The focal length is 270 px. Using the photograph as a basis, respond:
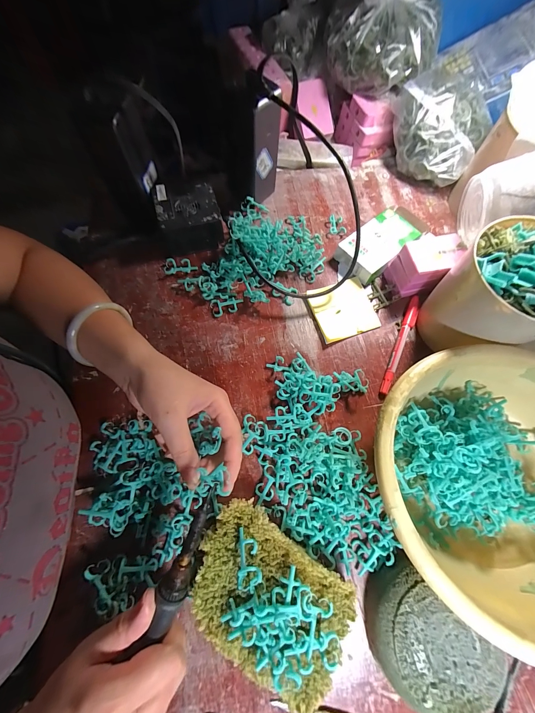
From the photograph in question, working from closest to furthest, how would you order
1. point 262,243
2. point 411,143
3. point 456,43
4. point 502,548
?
point 502,548, point 262,243, point 411,143, point 456,43

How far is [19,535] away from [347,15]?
0.676 metres

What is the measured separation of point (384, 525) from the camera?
10.60 inches

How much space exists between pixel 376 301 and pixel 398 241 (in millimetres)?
85

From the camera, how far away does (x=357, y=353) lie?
1.101 ft

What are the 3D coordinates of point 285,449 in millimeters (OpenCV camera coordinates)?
(19, 99, 290)

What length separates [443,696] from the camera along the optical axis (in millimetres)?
208

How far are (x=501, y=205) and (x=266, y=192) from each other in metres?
0.277

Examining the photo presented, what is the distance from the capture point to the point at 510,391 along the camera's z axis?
0.290 meters

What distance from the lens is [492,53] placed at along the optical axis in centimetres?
40.9

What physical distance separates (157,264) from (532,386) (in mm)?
452

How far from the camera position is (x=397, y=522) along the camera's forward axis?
0.682 ft

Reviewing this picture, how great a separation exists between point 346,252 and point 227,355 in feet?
0.667

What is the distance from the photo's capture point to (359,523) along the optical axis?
273 millimetres

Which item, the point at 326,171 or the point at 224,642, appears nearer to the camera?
the point at 224,642

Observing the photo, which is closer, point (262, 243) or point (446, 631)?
point (446, 631)

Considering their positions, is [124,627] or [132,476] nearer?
[124,627]

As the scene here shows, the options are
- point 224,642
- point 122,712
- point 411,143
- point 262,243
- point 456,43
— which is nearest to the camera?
point 122,712

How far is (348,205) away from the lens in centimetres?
41.2

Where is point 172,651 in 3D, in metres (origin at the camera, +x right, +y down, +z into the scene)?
(-0.065, 0.202, 0.187)

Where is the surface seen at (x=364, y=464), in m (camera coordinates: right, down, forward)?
(0.102, 0.114, 0.288)

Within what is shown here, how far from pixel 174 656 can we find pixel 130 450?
0.164 meters

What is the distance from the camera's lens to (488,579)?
241mm
